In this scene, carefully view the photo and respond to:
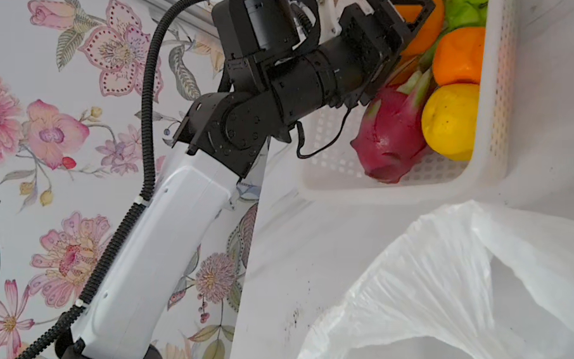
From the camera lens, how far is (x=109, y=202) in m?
0.740

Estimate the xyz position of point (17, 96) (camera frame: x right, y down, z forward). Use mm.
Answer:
(-428, -124, 667)

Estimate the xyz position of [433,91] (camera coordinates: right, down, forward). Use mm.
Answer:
(164, -94, 478)

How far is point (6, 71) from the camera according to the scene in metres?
0.660

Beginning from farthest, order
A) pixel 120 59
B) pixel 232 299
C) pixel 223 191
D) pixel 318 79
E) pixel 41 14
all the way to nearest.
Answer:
pixel 232 299 → pixel 120 59 → pixel 41 14 → pixel 318 79 → pixel 223 191

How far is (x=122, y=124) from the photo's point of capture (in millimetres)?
758

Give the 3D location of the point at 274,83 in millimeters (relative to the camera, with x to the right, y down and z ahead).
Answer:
(-12, -84, 391)

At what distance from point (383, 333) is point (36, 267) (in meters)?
0.631

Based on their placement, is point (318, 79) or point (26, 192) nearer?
point (318, 79)

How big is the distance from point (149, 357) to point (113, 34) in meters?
0.587

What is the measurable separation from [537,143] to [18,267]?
725mm

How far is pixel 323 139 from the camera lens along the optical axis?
1.882 ft

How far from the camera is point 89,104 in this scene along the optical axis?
0.727m

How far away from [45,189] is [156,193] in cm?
43.0

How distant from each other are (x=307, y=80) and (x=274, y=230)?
0.403 m

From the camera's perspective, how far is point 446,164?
1.641ft

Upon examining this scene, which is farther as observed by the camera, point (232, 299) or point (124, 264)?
point (232, 299)

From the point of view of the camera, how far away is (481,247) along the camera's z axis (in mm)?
207

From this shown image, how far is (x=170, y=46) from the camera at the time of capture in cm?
81.5

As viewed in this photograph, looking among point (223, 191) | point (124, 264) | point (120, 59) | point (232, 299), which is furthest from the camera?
point (232, 299)

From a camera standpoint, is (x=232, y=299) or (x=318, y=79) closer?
(x=318, y=79)

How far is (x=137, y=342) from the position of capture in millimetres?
342

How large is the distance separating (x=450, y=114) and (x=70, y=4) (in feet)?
2.124
